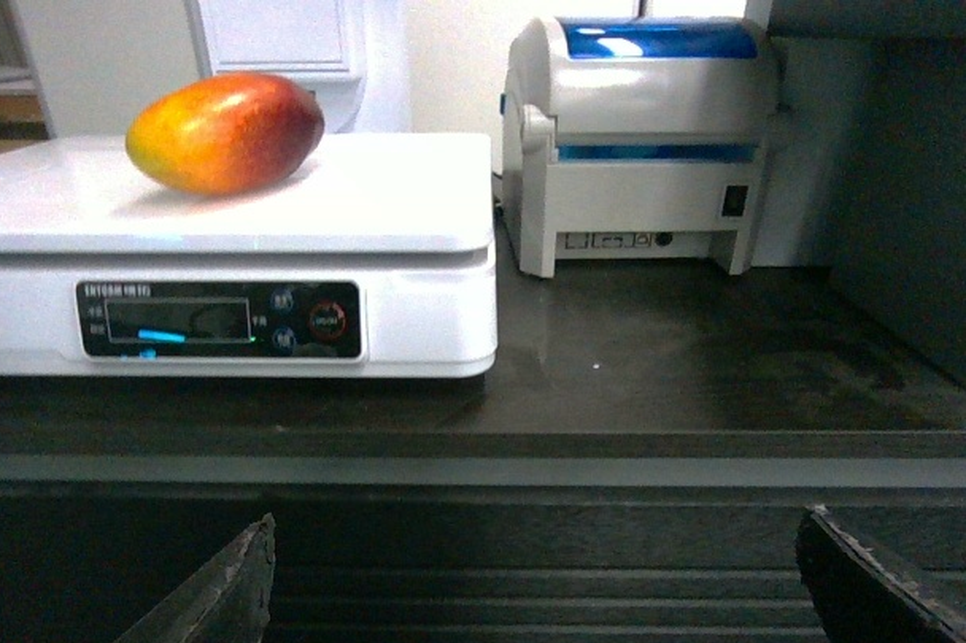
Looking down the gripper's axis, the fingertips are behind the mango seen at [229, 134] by 0.26 meters.
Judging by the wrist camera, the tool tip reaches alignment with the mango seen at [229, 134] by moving up.
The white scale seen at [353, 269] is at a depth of 0.29 meters.
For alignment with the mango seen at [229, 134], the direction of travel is left.
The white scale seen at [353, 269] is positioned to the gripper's left.
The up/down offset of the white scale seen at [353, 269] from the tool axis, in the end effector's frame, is 0.03 meters down.
